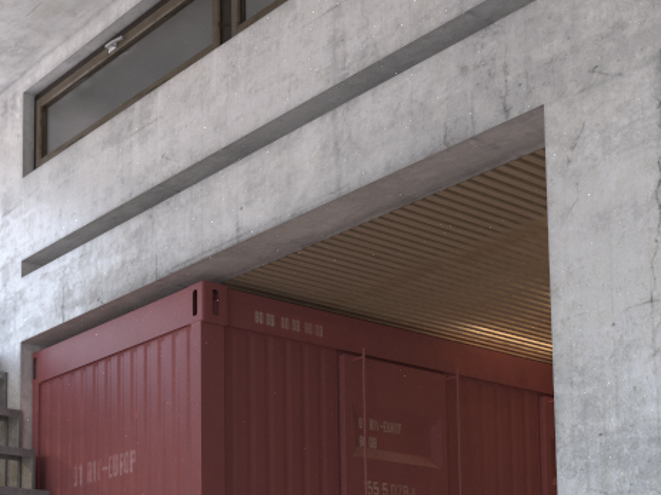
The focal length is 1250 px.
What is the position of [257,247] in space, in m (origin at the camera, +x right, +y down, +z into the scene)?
(-0.38, 0.00, 6.73)

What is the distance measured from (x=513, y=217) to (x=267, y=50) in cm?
153

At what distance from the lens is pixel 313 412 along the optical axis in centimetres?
737

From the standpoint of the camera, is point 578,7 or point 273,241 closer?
point 578,7

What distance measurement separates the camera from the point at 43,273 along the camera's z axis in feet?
26.9

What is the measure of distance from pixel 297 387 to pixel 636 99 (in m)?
3.01

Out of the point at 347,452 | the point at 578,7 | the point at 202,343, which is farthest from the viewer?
the point at 347,452

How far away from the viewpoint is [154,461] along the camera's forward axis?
7.05m

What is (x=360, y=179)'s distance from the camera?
603 centimetres

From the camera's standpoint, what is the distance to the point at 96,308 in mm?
7651

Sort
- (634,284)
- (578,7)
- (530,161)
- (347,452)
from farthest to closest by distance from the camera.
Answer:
(347,452) → (530,161) → (578,7) → (634,284)

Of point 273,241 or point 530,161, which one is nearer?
point 530,161

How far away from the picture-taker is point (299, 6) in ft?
21.9

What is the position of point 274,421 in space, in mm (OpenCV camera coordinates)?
(-311, 973, 7150)

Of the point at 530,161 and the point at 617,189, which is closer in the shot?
the point at 617,189

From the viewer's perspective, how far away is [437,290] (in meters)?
7.52

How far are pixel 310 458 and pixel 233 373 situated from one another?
0.71 metres

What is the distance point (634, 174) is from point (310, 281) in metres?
2.75

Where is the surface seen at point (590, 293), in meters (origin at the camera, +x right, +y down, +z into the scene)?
(0.98, 0.18, 4.89)

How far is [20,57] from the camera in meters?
8.71

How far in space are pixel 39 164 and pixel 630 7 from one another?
15.5ft

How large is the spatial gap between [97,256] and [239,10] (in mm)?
1655

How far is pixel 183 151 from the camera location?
722 centimetres
